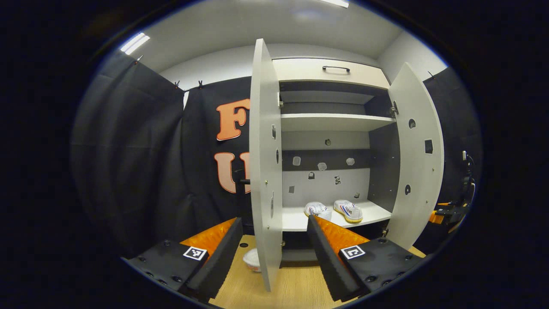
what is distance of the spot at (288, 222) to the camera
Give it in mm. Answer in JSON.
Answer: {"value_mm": 519}
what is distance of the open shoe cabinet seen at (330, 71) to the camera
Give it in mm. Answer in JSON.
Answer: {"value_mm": 445}
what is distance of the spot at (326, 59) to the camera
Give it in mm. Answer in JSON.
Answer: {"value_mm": 448}
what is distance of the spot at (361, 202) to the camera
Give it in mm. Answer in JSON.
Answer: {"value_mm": 630}
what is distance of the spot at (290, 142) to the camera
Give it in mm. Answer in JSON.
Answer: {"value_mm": 763}
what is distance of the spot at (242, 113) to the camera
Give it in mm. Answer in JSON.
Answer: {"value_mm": 966}
